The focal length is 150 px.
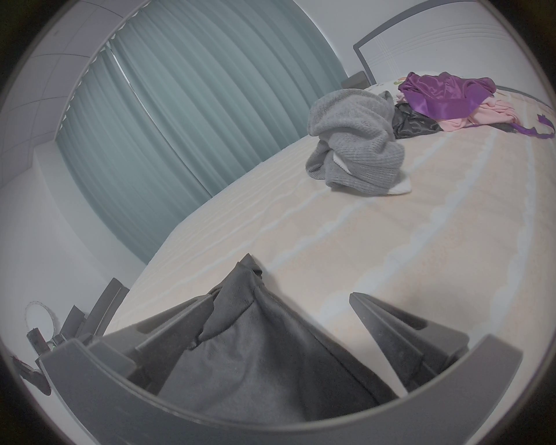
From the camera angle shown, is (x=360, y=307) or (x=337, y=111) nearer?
(x=360, y=307)

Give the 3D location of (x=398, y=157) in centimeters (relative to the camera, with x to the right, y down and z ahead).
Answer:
(11.8, -6.4, 11.5)

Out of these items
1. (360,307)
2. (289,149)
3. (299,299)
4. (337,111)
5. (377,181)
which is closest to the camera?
(360,307)

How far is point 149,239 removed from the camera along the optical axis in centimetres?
154.6

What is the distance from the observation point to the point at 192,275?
0.25m

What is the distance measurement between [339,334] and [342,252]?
6.7 centimetres

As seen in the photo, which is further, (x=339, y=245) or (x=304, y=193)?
(x=304, y=193)

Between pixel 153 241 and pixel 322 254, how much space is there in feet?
7.14

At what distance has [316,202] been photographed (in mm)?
206

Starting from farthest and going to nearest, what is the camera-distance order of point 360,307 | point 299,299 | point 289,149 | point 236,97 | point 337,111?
1. point 236,97
2. point 289,149
3. point 337,111
4. point 299,299
5. point 360,307

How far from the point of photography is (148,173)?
1.17 metres

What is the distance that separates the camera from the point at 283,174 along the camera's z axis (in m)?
0.42

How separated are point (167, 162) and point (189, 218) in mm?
733

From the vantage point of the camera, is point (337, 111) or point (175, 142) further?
point (175, 142)

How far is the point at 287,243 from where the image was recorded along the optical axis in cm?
17.5

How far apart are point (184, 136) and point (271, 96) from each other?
81.4 centimetres

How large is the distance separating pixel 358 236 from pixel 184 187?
156.8 cm

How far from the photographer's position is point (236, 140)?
1159mm

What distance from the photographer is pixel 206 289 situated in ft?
0.64

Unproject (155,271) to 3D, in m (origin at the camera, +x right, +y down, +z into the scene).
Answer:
(-0.467, 0.185, 0.463)

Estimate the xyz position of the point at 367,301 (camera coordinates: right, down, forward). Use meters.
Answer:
(0.051, 0.044, 0.071)

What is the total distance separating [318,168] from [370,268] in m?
0.23

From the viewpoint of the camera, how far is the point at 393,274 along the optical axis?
0.08m
